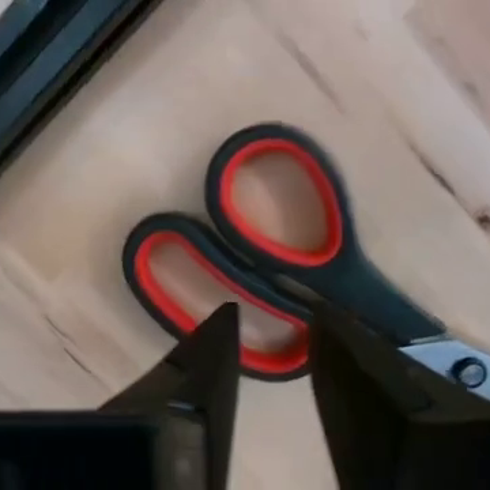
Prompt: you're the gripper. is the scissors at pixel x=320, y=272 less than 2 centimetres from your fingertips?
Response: No

